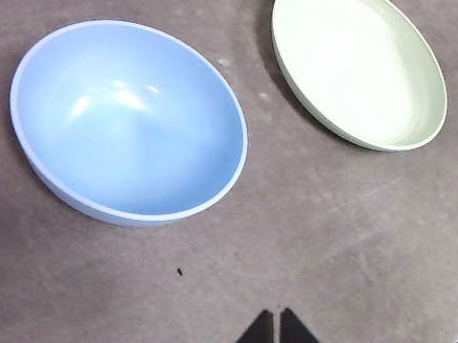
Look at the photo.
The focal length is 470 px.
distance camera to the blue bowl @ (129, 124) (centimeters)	32.8
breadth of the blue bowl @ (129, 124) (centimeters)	13.9
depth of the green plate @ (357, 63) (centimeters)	48.3
